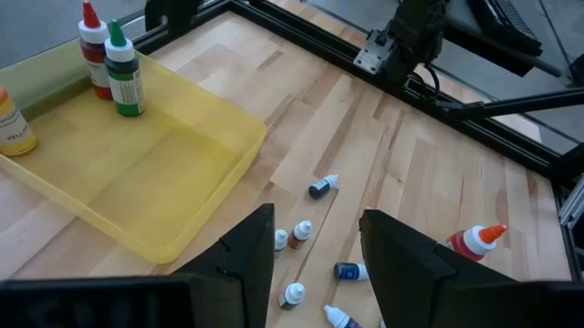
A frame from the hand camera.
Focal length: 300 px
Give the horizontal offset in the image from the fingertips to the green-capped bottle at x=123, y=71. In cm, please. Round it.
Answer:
left 20
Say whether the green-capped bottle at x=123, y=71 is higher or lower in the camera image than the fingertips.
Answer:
higher
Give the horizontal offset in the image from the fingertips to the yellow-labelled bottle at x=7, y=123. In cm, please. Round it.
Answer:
left 29
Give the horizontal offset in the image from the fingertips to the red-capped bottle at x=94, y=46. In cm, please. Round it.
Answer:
left 23
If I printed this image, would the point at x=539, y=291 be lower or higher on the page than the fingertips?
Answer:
lower
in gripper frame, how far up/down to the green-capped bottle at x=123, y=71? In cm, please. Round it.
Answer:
up 4
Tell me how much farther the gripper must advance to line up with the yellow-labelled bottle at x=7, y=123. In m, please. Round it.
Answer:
0.18
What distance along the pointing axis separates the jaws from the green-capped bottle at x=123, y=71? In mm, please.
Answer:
249
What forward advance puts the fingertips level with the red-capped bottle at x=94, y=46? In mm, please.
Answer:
256
